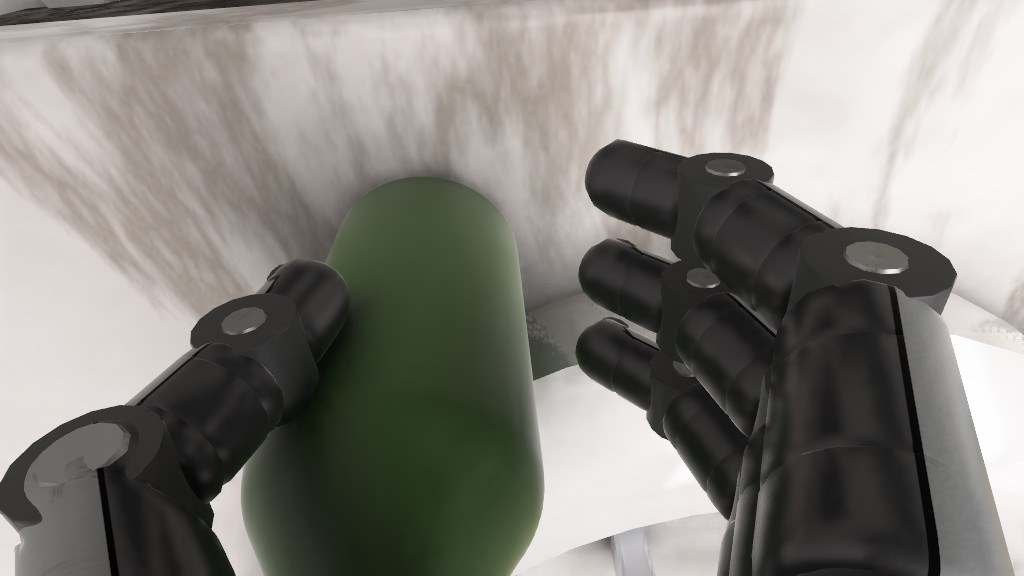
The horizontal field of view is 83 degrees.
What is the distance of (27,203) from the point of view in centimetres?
20.5

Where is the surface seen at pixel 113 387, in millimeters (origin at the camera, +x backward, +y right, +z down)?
(-253, -173, 43)

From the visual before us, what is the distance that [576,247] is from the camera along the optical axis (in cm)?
22.6

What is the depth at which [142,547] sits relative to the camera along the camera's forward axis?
0.07 meters

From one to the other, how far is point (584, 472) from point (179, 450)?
0.483 feet

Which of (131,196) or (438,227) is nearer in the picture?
(438,227)

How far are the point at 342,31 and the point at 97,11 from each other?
0.34m

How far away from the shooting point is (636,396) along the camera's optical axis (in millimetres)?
133

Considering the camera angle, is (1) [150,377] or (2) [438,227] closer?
(2) [438,227]

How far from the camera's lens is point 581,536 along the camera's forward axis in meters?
0.22

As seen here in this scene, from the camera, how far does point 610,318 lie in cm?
15.0

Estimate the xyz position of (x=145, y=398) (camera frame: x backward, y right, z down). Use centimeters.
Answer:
(-9.3, -5.9, 1.8)

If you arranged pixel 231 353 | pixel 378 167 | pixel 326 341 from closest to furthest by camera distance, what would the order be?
pixel 231 353 → pixel 326 341 → pixel 378 167

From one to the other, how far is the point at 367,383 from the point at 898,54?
197 millimetres

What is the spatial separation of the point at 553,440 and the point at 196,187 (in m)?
0.15

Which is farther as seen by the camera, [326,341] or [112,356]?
[112,356]

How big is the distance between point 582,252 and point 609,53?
73 millimetres

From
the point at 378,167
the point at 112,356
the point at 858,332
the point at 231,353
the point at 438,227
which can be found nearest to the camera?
the point at 858,332

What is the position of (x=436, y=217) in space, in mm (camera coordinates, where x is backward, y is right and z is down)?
(-177, -23, -21)

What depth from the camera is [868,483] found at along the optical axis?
47 millimetres

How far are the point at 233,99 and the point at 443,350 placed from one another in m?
0.12

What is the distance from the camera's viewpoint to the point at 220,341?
10.6 centimetres

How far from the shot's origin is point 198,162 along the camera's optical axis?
0.656 ft
